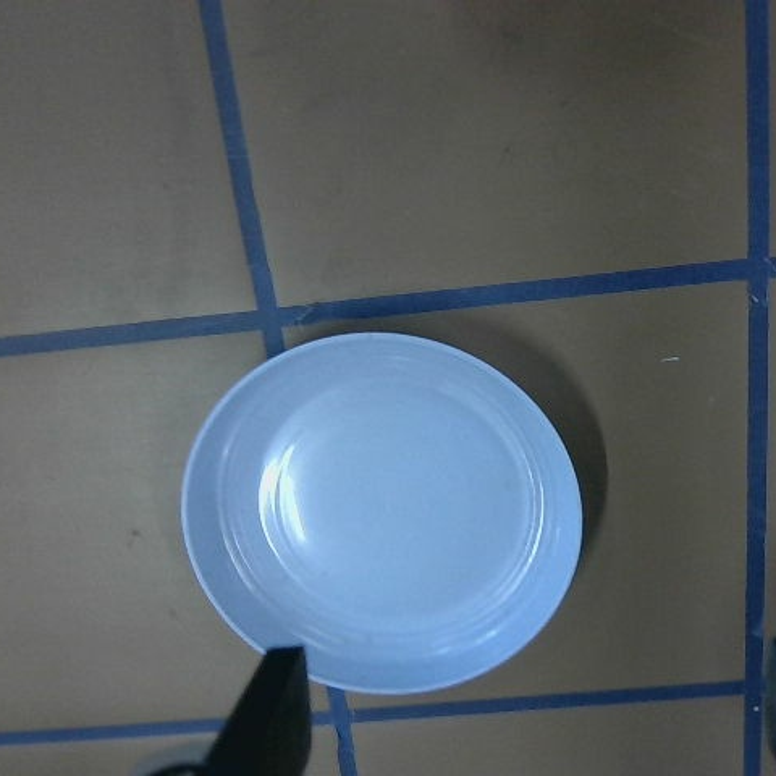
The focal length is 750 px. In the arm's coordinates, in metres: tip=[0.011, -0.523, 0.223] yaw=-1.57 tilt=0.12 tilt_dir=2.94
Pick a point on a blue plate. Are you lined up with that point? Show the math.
Blue plate: at (382, 508)
Going straight down, the gripper lands at: (511, 407)
Offset right in the image ≈ -0.069 m
Offset up in the image ≈ -0.057 m
Image right, in the arm's axes = (cos(yaw), sin(yaw)) = (cos(-1.57), sin(-1.57)) = (0.001, -1.000)
Image up, in the arm's axes = (-sin(yaw), cos(yaw)) = (1.000, 0.001)
Move = offset right × image right + offset up × image up = -0.069 × (0.001, -1.000) + (-0.057) × (1.000, 0.001) = (-0.057, 0.069) m
Goal = tip + move = (0.011, -0.523) + (-0.057, 0.069) = (-0.046, -0.454) m
Distance to move = √((-0.057)² + 0.069²) = 0.089 m
Lined up (within 0.02 m)? 0.089 ≥ 0.02, so no
